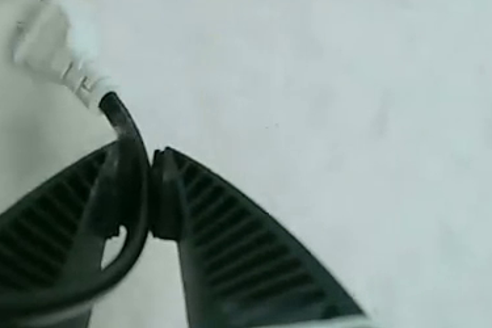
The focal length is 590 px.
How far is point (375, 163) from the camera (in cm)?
16.9
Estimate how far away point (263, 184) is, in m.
0.165
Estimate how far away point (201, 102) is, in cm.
17.2
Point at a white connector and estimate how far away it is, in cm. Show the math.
Location: (57, 46)
Opposite edges: (52, 80), (89, 19)
Size in the image = √((89 - 52)² + (80 - 19)²) = 71 px
Physical size ≈ 2.2 cm
Distance = focal length × physical size / size in the image = 590 × 2.2 / 71 = 18.3 cm
